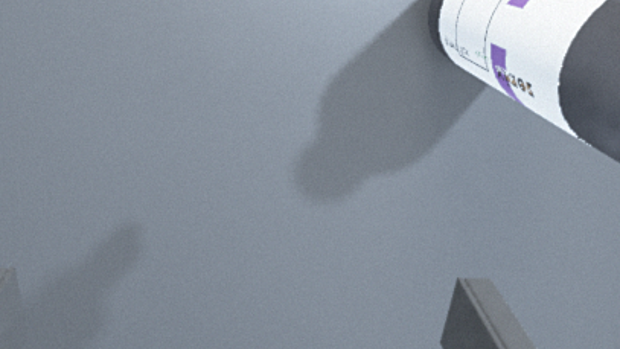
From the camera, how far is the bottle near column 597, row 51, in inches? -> I'd estimate 6.3 in.
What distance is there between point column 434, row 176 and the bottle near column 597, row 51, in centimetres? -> They're about 16.1 cm apart.
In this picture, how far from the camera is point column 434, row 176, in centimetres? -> Roughly 31.6 cm from the viewpoint.
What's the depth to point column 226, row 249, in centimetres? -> 31.6 cm.
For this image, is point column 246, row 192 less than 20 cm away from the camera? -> Nope
